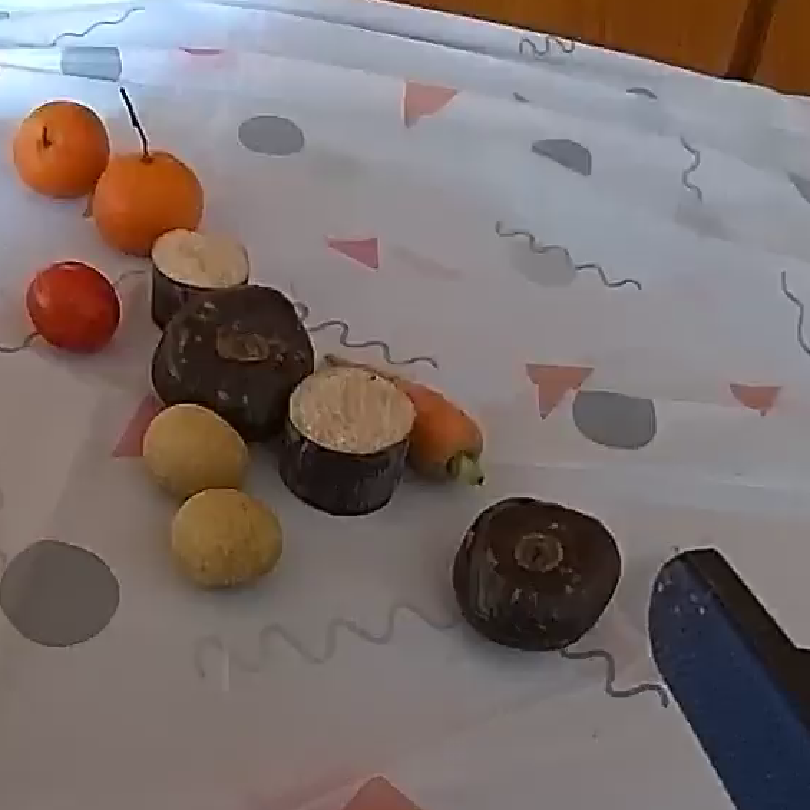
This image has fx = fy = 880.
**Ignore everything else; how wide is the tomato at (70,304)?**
Probably around 0.030 metres.

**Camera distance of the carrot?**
It's about 0.244 metres away.

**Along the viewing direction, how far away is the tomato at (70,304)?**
About 0.268 metres.

